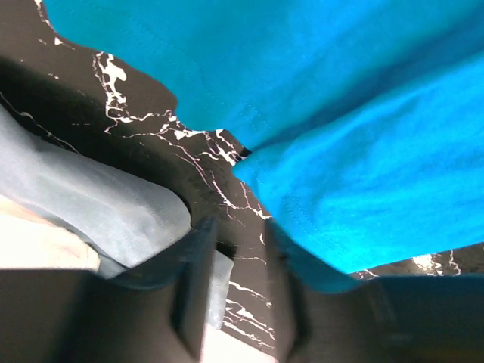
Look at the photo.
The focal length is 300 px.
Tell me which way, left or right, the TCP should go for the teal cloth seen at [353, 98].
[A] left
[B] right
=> [B]
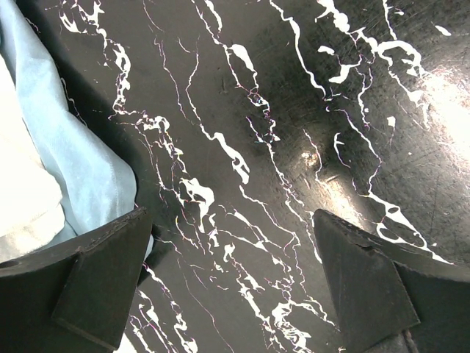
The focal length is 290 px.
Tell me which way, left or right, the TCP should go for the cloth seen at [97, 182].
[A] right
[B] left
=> [B]
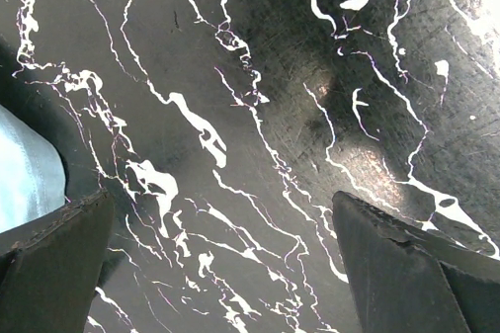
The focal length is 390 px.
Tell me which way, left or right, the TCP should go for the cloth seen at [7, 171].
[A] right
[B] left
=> [B]
